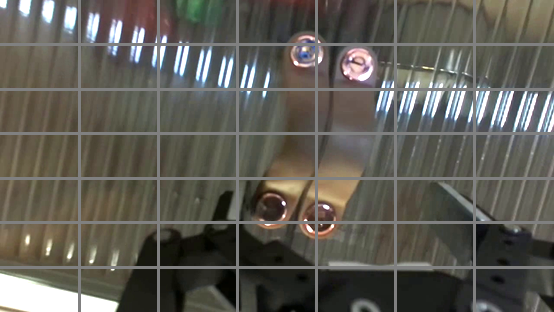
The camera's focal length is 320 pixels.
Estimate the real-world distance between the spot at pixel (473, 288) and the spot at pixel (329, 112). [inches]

The actual distance between the spot at pixel (473, 288) and the spot at pixel (329, 112) is close to 4 inches.

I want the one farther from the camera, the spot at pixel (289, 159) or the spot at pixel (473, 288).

Looking at the spot at pixel (289, 159) and the spot at pixel (473, 288), the one further back is the spot at pixel (289, 159).

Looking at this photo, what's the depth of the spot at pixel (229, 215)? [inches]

Measured from the camera, the spot at pixel (229, 215) is 5 inches away.

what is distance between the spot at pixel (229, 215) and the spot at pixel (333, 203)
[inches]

The spot at pixel (229, 215) and the spot at pixel (333, 203) sit about 2 inches from each other.

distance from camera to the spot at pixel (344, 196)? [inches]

In this image, the depth of the spot at pixel (344, 196) is roughly 6 inches.

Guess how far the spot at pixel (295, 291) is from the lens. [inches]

Along the camera's viewing axis, the spot at pixel (295, 291) is 3 inches out.

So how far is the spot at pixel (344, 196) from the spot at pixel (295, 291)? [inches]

distance from the spot at pixel (344, 196) to the spot at pixel (295, 291) is roughly 3 inches

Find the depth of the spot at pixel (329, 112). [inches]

Seen from the camera, the spot at pixel (329, 112) lies at a depth of 6 inches.

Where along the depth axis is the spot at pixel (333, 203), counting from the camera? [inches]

The distance between the lens and the spot at pixel (333, 203) is 6 inches.

